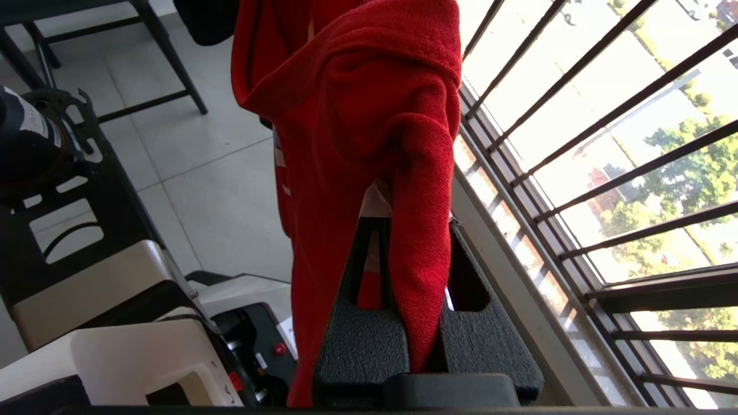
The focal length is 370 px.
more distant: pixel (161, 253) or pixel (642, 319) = pixel (642, 319)
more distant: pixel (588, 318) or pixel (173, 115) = pixel (173, 115)
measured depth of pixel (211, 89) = 1.44 m
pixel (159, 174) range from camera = 1.29 m
